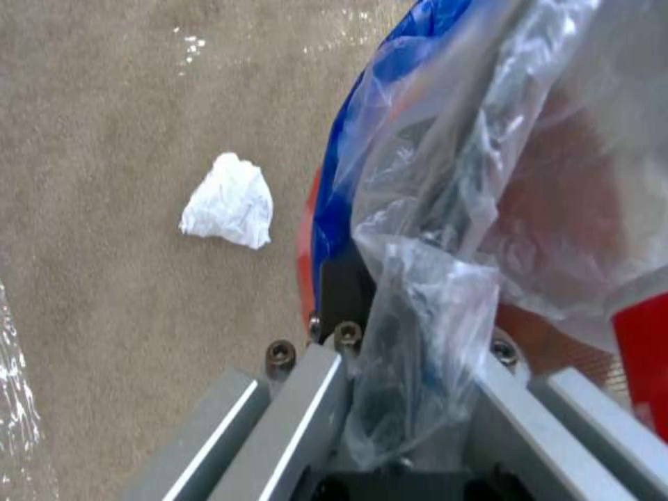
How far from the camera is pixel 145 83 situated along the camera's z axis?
410mm

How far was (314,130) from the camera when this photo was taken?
0.50 metres

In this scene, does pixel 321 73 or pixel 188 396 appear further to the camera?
pixel 321 73

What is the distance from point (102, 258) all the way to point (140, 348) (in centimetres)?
8.8

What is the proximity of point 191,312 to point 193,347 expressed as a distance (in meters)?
0.03

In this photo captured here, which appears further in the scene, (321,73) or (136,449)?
(321,73)

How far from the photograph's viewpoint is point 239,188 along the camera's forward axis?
43.0 centimetres

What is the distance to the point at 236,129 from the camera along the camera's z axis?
0.45 metres

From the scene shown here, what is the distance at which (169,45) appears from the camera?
16.61 inches

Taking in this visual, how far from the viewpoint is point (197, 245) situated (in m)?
0.43

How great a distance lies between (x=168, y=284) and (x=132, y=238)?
5.7 cm

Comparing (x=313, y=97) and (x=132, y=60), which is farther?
(x=313, y=97)

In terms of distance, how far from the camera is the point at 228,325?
1.445 ft

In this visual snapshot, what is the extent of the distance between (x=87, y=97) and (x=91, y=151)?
47 mm

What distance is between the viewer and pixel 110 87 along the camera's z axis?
397 millimetres

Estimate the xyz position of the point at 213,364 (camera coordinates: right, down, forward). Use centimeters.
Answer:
(-15.3, 11.0, 43.3)

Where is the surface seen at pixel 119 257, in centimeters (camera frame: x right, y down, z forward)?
(-24.9, 0.6, 39.4)

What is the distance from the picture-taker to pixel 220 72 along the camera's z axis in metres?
0.44

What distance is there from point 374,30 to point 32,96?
0.45 meters

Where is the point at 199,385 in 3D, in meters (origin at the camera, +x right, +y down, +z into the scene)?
(-0.168, 0.127, 0.426)

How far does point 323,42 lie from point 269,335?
329 millimetres
